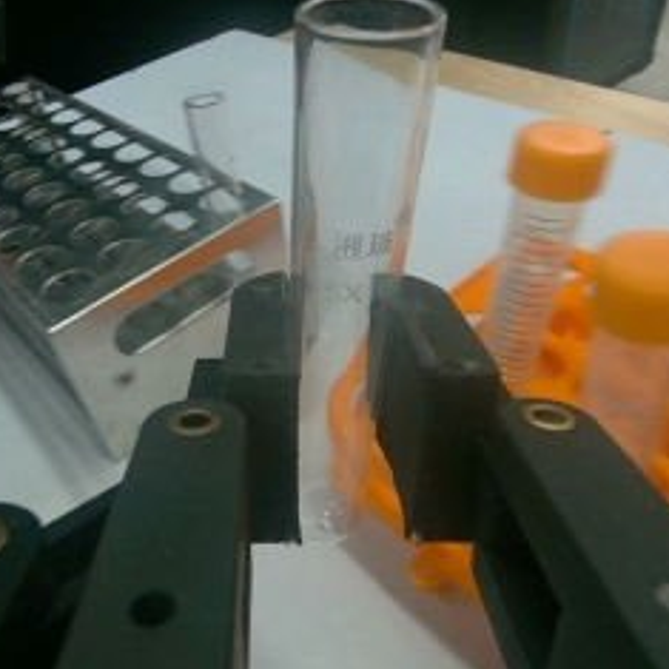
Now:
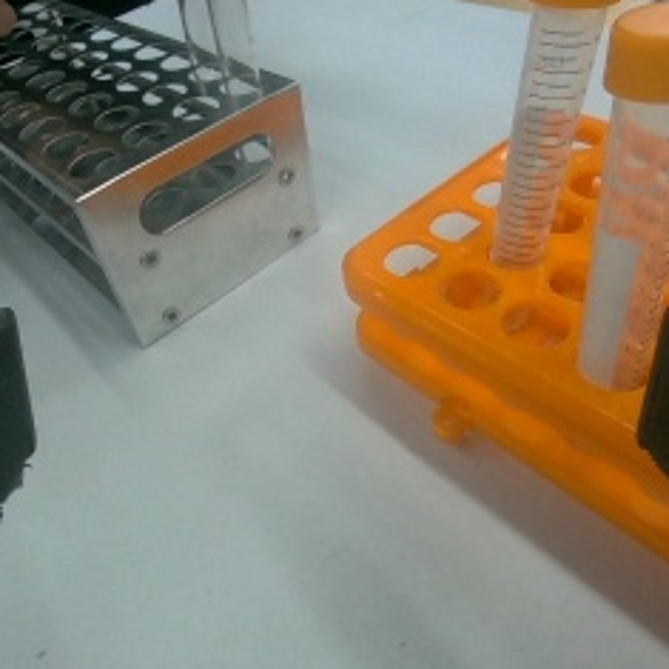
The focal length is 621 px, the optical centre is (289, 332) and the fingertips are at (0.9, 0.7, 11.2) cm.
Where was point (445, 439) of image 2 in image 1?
[424, 587]
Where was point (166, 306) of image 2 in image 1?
[140, 420]
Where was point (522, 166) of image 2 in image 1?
[506, 321]
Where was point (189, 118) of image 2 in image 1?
[169, 231]
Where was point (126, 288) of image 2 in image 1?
[99, 410]
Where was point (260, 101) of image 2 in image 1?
[240, 220]
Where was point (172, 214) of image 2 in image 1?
[148, 332]
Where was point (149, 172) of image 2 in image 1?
[124, 298]
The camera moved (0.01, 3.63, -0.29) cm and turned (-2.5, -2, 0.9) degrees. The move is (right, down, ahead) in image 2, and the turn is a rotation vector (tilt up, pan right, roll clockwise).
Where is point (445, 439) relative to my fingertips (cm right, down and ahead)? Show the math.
In image 1: (424, 587)
Lens distortion: small
With the camera's turn undone = (424, 587) rotated by (2.5, 2, -0.9) degrees = (448, 556)
Disparity in y = 556 - 439 = 117 px
Pixels from centre = 556 - 332 = 224 px
Depth = (focal length * move down - pixels from centre * move ahead) / disparity = (621 * 3.63 - 224 * (-0.29)) / 117 = (2254.23 - (-64.96)) / 117 = 2319.19 / 117 = 19.8 cm
Right of the camera = (x - centre x) * depth / focal length = (445 - 289) * 19.8 / 621 = 5.0 cm
Down from the camera = (y - centre y) * depth / focal length = (439 - 332) * 19.8 / 621 = 3.4 cm
From the fingertips = (right, down, depth) - fingertips = (5.0, 3.4, 19.8) - (0.9, 0.7, 11.2) = (4.1, 2.7, 8.6) cm
Between the fingers? no
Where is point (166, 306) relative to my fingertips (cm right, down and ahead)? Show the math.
In image 1: (140, 420)
Lens distortion: small
With the camera's turn undone = (140, 420) rotated by (2.5, 2, -0.9) degrees = (165, 394)
Disparity in y = 394 - 306 = 88 px
Pixels from centre = 394 - 332 = 62 px
Depth = (focal length * move down - pixels from centre * move ahead) / disparity = (621 * 3.63 - 62 * (-0.29)) / 88 = (2254.23 - (-17.98)) / 88 = 2272.21 / 88 = 25.8 cm
Right of the camera = (x - centre x) * depth / focal length = (166 - 289) * 25.8 / 621 = -5.1 cm
Down from the camera = (y - centre y) * depth / focal length = (306 - 332) * 25.8 / 621 = -1.1 cm
From the fingertips = (right, down, depth) - fingertips = (-5.1, -1.1, 25.8) - (0.9, 0.7, 11.2) = (-6.0, -1.8, 14.6) cm
Between the fingers? no
